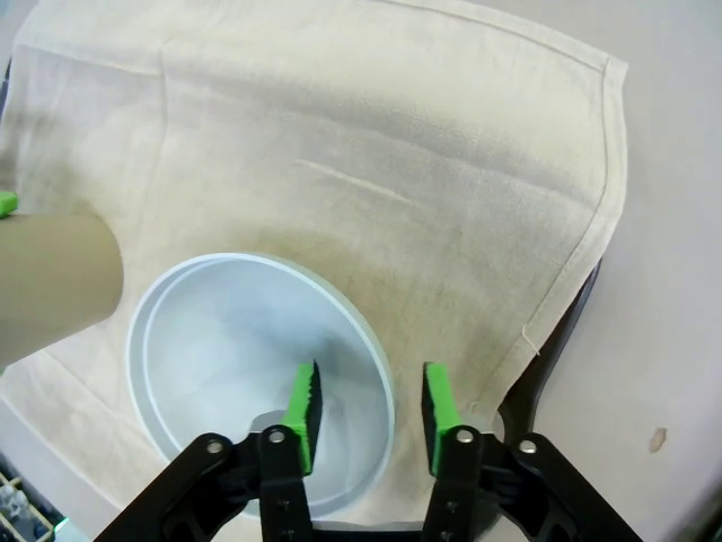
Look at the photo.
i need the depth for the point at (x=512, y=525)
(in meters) The point at (x=512, y=525) sits about 0.20 m away.
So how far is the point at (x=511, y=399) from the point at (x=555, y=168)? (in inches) Approximately 4 in.
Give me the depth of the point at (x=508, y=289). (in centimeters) I'd say 16 cm.
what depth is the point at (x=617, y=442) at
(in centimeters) I'd say 17 cm.
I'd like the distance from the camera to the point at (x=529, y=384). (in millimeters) Around 155 mm.
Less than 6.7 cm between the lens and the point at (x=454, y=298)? no
